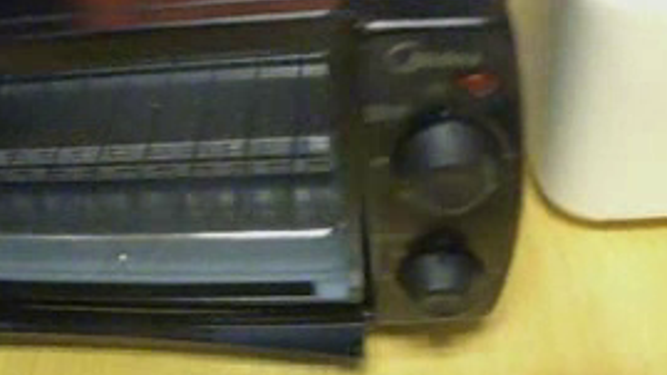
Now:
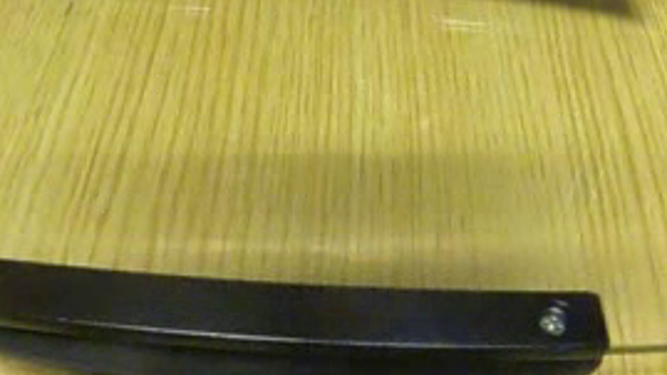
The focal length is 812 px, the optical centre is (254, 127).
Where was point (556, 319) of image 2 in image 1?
out of view
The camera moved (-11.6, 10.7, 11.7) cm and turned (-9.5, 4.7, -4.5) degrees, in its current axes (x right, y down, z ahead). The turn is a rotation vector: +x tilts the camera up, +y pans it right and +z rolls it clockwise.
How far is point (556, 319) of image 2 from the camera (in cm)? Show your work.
Same point in image 1: out of view, so can't triangulate
Estimated depth ≈ 13.5 cm
